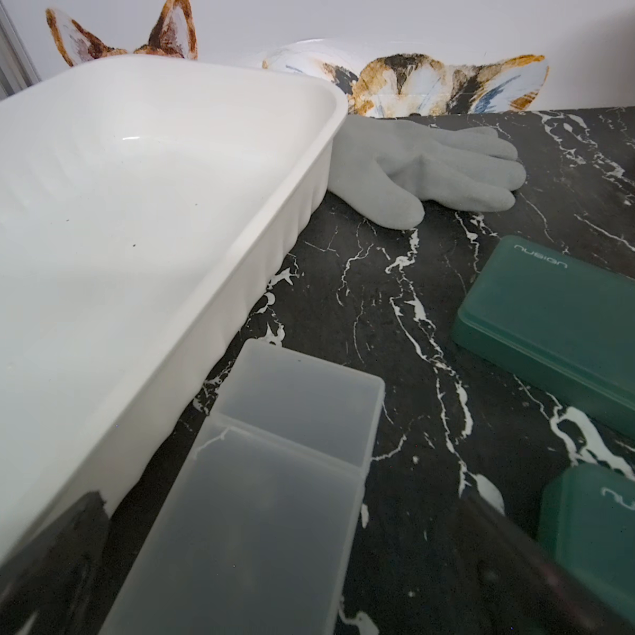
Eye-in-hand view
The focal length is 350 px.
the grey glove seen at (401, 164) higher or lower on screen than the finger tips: higher
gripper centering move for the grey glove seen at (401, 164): right by 9.1cm / up by 5.9cm
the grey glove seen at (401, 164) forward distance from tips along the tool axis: 22.6cm
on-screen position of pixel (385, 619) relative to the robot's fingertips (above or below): below
